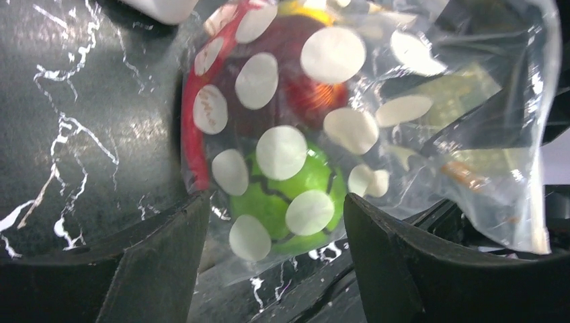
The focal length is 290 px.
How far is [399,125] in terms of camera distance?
0.152m

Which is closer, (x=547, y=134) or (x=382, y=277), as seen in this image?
(x=382, y=277)

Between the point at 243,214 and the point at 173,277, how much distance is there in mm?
76

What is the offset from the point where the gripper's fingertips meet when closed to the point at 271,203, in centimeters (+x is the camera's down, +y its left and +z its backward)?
(0.5, 0.2, -1.7)

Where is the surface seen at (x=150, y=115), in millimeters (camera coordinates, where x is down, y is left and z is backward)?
(-34, 89, -200)

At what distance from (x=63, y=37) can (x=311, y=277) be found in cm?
26.2

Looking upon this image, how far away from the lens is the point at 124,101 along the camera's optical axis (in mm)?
191

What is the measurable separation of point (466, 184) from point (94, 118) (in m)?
0.223

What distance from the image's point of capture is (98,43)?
18.6 centimetres

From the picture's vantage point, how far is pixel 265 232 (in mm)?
173

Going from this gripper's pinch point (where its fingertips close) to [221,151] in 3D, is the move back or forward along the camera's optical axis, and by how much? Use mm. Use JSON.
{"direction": "forward", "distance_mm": 24}

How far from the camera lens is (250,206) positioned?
172 mm

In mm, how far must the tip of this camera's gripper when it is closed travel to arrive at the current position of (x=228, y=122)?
52

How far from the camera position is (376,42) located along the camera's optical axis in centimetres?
13.5

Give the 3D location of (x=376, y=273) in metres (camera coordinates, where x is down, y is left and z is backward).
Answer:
(0.038, -0.033, -0.100)

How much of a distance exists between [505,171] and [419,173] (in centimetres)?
4.1

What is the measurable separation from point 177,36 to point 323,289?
0.255 metres

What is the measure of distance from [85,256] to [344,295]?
0.276 m

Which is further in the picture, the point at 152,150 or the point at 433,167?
the point at 152,150

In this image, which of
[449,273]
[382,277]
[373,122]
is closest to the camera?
[449,273]

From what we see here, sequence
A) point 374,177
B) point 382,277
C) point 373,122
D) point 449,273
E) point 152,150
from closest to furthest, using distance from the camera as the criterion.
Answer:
point 449,273 < point 382,277 < point 373,122 < point 374,177 < point 152,150

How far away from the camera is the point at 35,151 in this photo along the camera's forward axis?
0.528 ft

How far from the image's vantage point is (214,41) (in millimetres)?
186

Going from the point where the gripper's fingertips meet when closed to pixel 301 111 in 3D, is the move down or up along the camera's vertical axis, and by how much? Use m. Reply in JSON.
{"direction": "up", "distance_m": 0.044}

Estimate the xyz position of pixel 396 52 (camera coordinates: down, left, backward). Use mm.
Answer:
(-53, -55, -136)

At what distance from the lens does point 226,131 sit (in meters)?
0.168

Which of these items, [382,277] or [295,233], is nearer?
[382,277]
